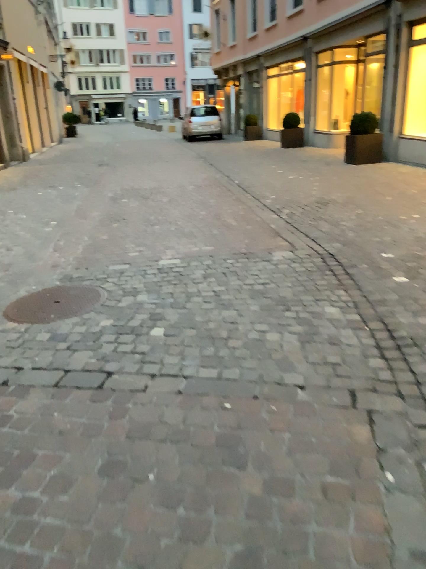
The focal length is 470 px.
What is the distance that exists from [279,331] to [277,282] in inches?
32.1

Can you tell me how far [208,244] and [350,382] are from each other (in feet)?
8.19

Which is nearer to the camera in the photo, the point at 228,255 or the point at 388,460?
the point at 388,460

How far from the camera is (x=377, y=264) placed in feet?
12.7

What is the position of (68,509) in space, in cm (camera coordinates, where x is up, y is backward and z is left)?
(-77, -158, 48)

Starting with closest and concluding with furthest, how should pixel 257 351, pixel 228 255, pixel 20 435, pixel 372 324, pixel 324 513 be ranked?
pixel 324 513 → pixel 20 435 → pixel 257 351 → pixel 372 324 → pixel 228 255

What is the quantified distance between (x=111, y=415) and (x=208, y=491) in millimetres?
632

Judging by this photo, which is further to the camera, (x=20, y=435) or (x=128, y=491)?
(x=20, y=435)

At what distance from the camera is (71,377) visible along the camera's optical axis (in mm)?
2414

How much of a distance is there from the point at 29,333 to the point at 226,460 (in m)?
1.72

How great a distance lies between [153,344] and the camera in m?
2.71

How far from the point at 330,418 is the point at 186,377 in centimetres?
73

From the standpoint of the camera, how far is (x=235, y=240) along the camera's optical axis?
462 centimetres

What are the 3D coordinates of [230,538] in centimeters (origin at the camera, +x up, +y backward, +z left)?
(-79, -143, -6)

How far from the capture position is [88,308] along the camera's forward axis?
3264 millimetres

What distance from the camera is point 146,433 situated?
1945mm

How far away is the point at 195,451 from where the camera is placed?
6.00 ft

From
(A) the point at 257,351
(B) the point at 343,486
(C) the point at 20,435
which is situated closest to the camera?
(B) the point at 343,486

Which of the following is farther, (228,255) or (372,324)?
(228,255)

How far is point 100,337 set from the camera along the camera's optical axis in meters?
2.83

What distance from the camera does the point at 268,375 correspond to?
2352 mm

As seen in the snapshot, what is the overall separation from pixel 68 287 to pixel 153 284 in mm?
677

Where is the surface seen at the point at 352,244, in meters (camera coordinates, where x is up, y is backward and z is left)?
(0.31, -4.38, -1.31)
